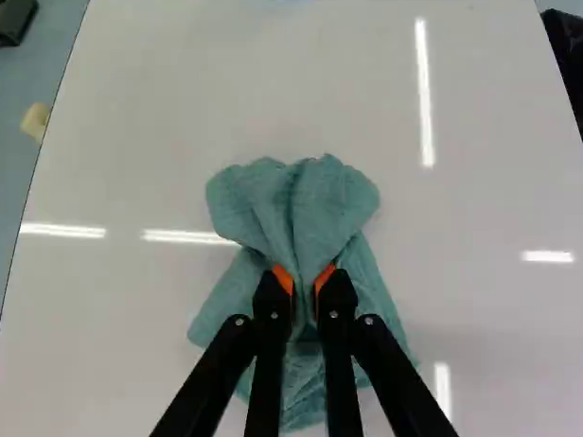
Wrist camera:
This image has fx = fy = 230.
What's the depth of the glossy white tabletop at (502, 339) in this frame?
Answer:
About 18.0 cm.
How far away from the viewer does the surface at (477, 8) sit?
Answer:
About 26.8 cm.
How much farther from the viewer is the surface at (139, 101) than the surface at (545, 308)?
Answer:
About 7.5 cm.
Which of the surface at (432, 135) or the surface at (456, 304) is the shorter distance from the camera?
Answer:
The surface at (456, 304).
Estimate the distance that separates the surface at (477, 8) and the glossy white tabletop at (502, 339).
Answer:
About 38.2 cm.
